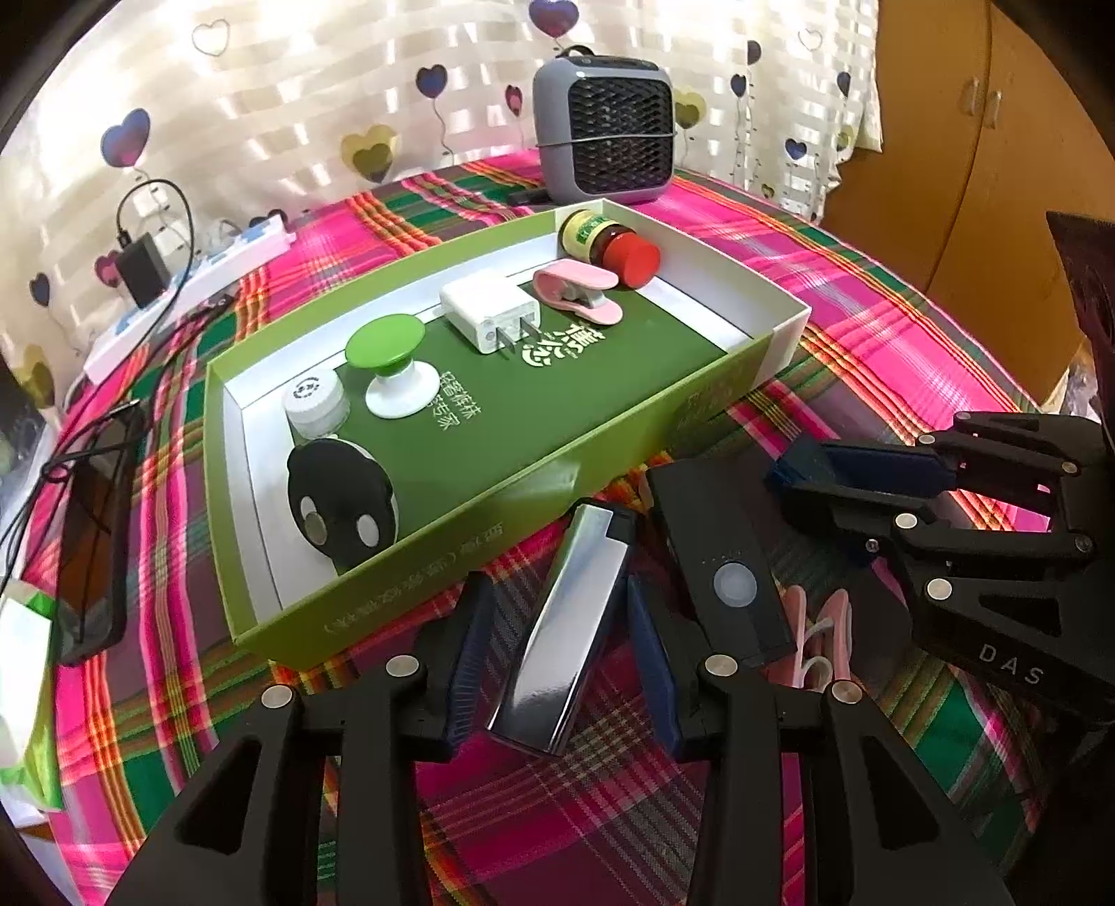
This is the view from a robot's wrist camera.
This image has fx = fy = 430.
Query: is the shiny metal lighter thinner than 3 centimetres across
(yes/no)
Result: yes
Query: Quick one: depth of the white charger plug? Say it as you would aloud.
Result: seventeen centimetres
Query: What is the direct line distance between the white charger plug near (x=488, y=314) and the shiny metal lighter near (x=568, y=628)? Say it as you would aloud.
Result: thirteen centimetres
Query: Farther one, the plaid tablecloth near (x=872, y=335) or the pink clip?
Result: the plaid tablecloth
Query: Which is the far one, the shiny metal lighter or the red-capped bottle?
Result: the red-capped bottle
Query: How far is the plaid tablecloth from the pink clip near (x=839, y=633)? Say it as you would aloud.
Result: twenty centimetres
